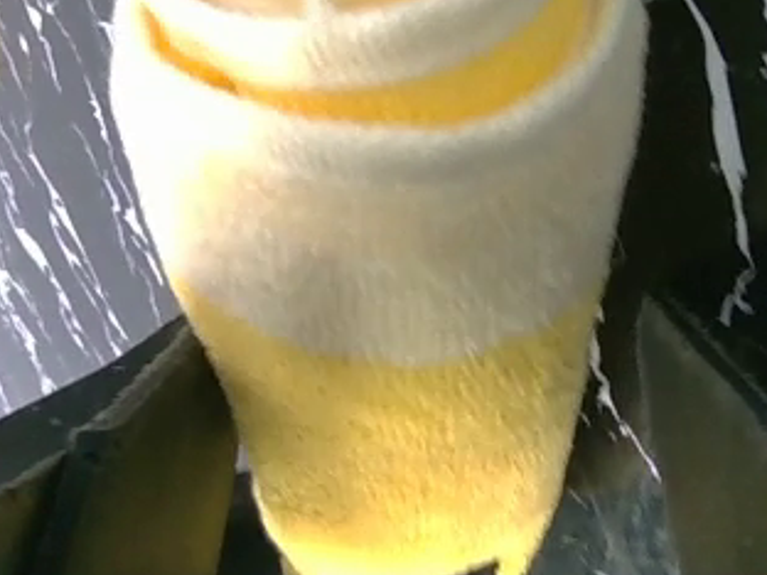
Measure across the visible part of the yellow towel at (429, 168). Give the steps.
Actual span ≈ 5.8 cm
Edges: (122, 136), (621, 189)
Apparent span = √((621 − 122)² + (189 − 136)²) = 502 px
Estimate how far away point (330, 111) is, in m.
0.097
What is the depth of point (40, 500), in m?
0.075
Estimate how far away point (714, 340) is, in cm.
12.0
